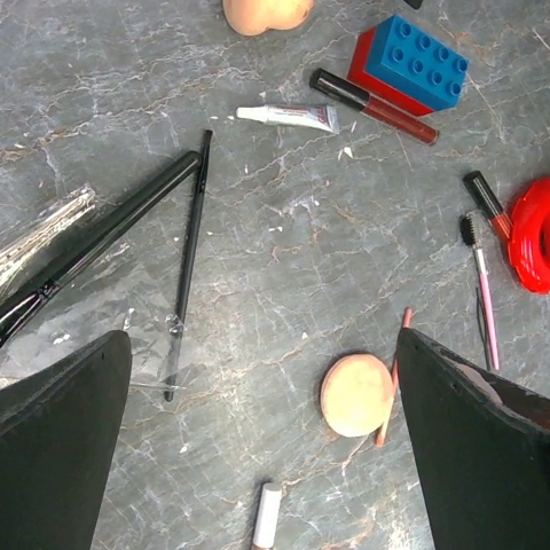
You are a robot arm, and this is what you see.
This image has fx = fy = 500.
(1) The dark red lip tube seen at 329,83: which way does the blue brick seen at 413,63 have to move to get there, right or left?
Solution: Left
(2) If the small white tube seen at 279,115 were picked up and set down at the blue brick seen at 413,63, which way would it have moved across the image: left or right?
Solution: Right
